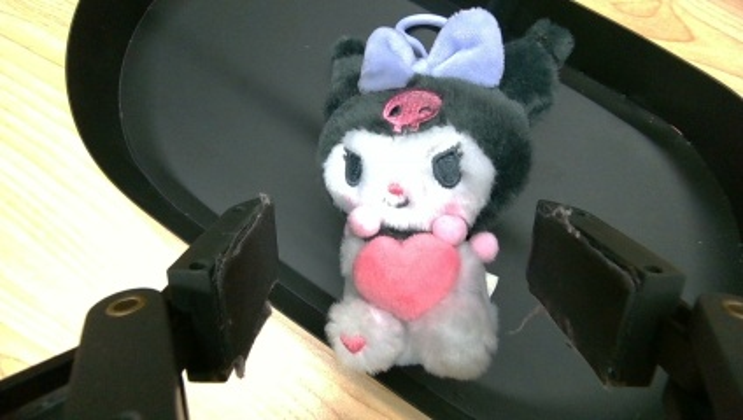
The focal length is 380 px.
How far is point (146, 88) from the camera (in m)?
0.180
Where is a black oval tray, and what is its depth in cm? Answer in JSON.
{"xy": [200, 74], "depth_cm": 18.0}
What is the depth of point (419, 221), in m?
0.119
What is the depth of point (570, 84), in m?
0.171
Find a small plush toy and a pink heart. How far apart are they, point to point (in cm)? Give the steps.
Small plush toy: pixel (424, 153), depth ≈ 11.8 cm
Pink heart: pixel (405, 270), depth ≈ 11.0 cm
Gap in the image plane ≈ 3.6 cm
Depth gap = 11.8 − 11.0 = 0.8 cm
Total distance = √(gap in the image plane² + depth gap²) = √(3.6² + 0.8²) = 3.7 cm
